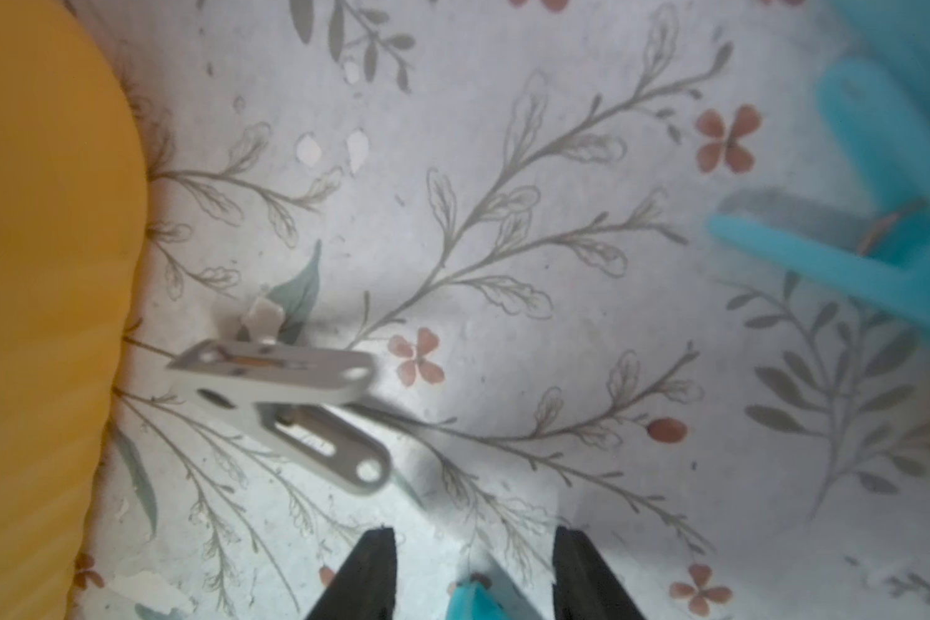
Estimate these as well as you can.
Query: Is the clothespin at (267, 389) on the gripper's line, within 0.03 metres?
Result: no
Query: Approach-axis distance from fingertips to the clothespin at (267, 389), please. I need it in metres. Digits only.
Result: 0.015
